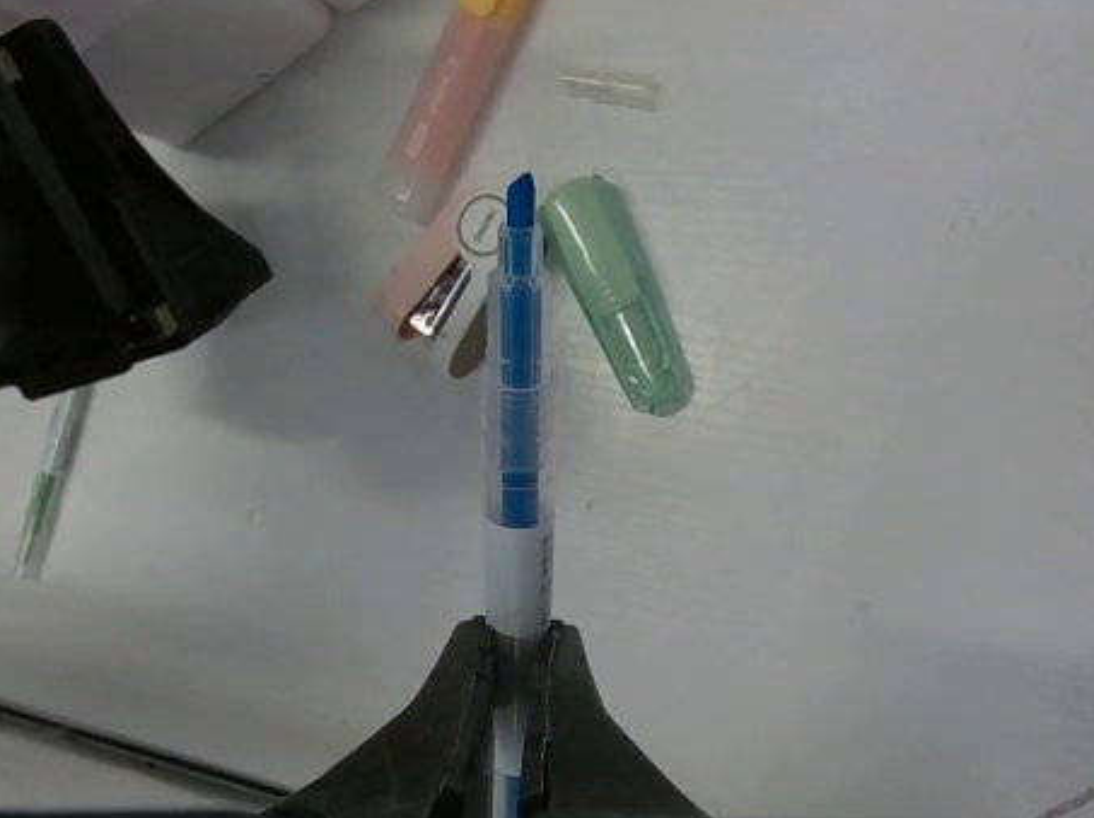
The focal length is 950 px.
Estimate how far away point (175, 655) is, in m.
0.407
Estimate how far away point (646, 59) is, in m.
0.325
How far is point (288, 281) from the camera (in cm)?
37.7
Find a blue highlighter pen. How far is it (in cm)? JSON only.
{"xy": [520, 411], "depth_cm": 11.9}
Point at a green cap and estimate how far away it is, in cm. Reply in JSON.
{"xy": [621, 326], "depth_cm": 32.2}
